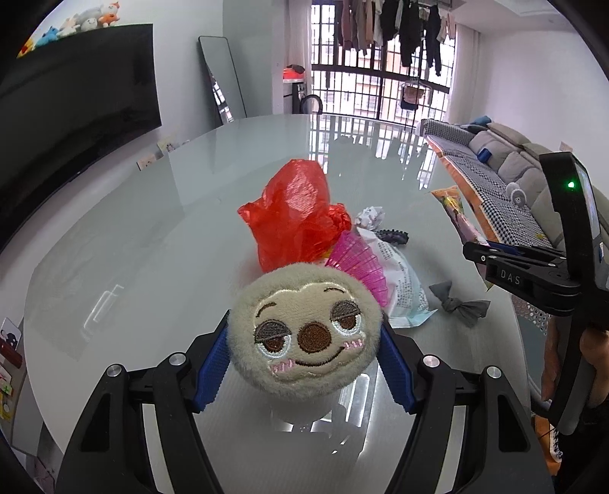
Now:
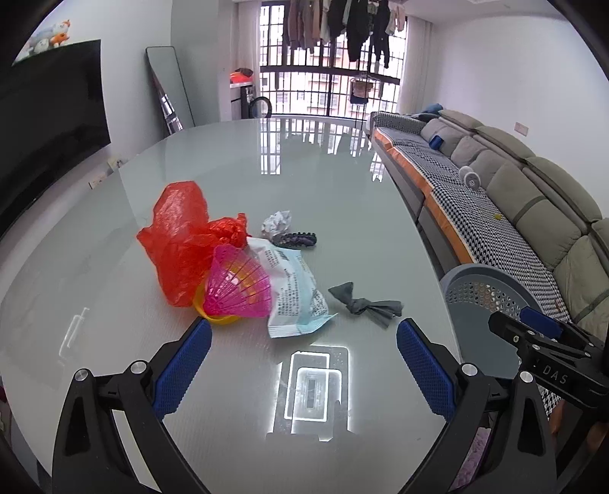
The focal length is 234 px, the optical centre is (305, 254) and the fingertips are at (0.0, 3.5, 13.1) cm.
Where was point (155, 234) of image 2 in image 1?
[269, 210]
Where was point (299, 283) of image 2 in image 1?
[411, 277]
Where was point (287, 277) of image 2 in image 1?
[402, 270]
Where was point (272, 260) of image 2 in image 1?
[386, 253]
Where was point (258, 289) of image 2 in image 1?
[374, 279]
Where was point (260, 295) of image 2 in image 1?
[379, 285]
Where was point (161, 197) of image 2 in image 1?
[282, 172]
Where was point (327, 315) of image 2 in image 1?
[428, 311]
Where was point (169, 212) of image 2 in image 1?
[294, 189]
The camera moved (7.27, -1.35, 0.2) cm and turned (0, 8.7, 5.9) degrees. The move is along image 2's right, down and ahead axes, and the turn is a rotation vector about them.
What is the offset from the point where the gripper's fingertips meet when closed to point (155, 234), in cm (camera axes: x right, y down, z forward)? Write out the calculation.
Match in image 1: (269, 210)
Lens distortion: too large to triangulate
Depth ≈ 15.6 cm
Right of the camera ≈ -11.7 cm
Down from the camera ≈ -1.5 cm
From the fingertips = (right, down, depth) - fingertips = (-11.7, -1.5, 15.6) - (0.0, 3.5, 13.1) = (-11.7, -5.0, 2.5) cm
Between the fingers? no
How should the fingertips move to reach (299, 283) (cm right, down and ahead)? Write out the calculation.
Match in image 1: (411, 277)
Lens distortion: too large to triangulate
Depth ≈ 20.6 cm
Right of the camera = (x - centre x) * depth / focal length = (299 - 305) * 20.6 / 234 = -0.5 cm
Down from the camera = (y - centre y) * depth / focal length = (283 - 254) * 20.6 / 234 = 2.6 cm
From the fingertips = (right, down, depth) - fingertips = (-0.5, 2.6, 20.6) - (0.0, 3.5, 13.1) = (-0.5, -0.9, 7.5) cm
Between the fingers? no
